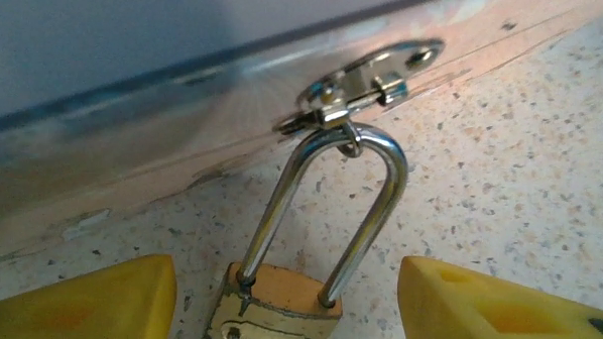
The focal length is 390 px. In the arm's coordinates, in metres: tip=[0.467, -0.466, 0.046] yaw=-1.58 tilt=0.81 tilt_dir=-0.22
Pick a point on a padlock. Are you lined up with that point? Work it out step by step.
Padlock: at (272, 328)
Where the gripper would land, going straight down: (281, 276)
Gap right in the picture ≈ -0.002 m
Gap up in the picture ≈ -0.012 m
Picture right, in the arm's axes = (cos(yaw), sin(yaw)) = (cos(-1.58), sin(-1.58)) = (-0.009, -1.000)
Picture up, in the arm's axes = (-sin(yaw), cos(yaw)) = (1.000, -0.009)
Move = gap right × picture right + gap up × picture up = -0.002 × (-0.009, -1.000) + (-0.012) × (1.000, -0.009) = (-0.012, 0.002) m
New position = tip + move = (0.467, -0.466) + (-0.012, 0.002) = (0.455, -0.464) m
Length of the move = √((-0.012)² + 0.002²) = 0.012 m
Lined up (within 0.02 m)? 0.012 < 0.02, so yes
